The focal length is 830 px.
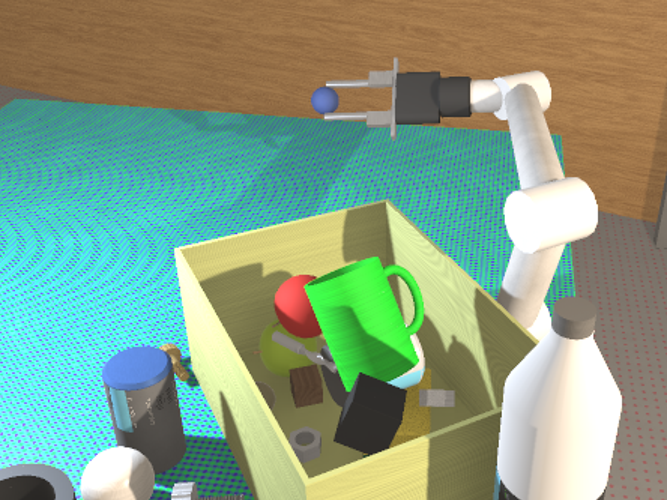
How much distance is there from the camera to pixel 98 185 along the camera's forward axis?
144.0cm

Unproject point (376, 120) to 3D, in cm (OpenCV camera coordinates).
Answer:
(6.3, -18.8, 120.8)

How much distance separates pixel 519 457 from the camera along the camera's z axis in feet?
1.988

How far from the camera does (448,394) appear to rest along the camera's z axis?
0.853m

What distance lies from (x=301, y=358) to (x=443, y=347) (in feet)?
0.537

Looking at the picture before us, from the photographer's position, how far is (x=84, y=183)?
1446 mm

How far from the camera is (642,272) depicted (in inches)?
110.18

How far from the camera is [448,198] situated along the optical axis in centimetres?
136.7

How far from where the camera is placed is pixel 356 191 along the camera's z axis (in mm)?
1399

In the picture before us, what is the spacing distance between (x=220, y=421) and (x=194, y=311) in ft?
0.407

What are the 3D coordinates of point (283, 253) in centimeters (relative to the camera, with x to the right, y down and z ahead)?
(-5.8, 0.3, 98.2)

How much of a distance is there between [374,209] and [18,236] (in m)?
0.596

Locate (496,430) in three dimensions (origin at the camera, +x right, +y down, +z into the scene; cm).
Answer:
(13.8, 15.3, 69.5)

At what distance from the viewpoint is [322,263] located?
3.323ft

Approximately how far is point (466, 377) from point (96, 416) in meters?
0.411

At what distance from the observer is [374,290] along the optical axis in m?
0.775
